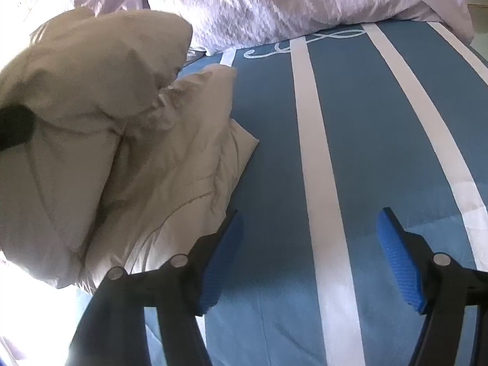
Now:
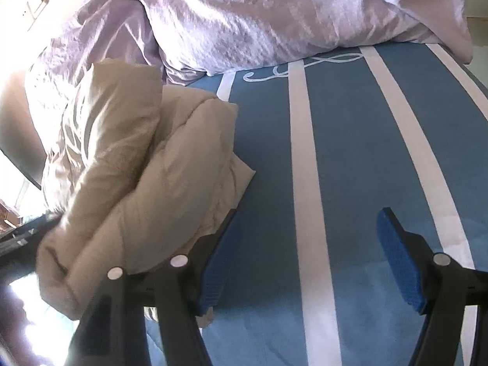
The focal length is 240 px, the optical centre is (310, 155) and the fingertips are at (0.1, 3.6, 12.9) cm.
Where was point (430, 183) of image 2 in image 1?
[442, 148]
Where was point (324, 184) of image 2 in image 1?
[333, 151]
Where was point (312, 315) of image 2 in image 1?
[327, 290]
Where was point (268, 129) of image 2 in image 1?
[272, 100]
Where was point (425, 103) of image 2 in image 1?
[430, 75]
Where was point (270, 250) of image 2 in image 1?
[278, 220]
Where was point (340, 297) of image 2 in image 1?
[358, 268]
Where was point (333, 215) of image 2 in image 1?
[345, 181]
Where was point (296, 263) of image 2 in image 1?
[308, 232]
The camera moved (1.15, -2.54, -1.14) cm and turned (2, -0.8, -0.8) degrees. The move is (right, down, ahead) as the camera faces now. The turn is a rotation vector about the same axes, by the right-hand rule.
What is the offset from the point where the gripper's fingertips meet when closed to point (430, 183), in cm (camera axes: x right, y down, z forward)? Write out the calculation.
In image 1: (442, 148)
Lens distortion: too large to triangulate
Depth ≈ 21.4 cm
Right of the camera ≈ 11.8 cm
Down from the camera ≈ 2.7 cm
Offset = (right, down, depth) - fingertips = (11.8, 2.7, 21.4) - (0.1, 3.6, 12.9) = (11.7, -0.9, 8.5) cm
Would the fingertips close on that exact spot? no
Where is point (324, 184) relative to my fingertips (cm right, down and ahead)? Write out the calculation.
In image 1: (333, 151)
Lens distortion: small
Without the rotation = (333, 151) rotated by (-2, 0.8, 0.8) degrees = (336, 160)
Disparity in y = 160 - 184 = -24 px
Pixels from centre = 160 - 155 = 5 px
Depth = (focal length · move down - pixels from centre · move ahead) / disparity = (240 · (-2.54) - 5 · (-1.14)) / (-24) = (-609.6 - (-5.7)) / (-24) = -603.9 / (-24) = 25.2 cm
Right of the camera = (x - centre x) · depth / focal length = (324 - 310) · 25.2 / 240 = 1.5 cm
Down from the camera = (y - centre y) · depth / focal length = (184 - 155) · 25.2 / 240 = 3.0 cm
Offset = (right, down, depth) - fingertips = (1.5, 3.0, 25.2) - (0.1, 3.6, 12.9) = (1.4, -0.6, 12.3) cm
Would the fingertips close on that exact spot? no
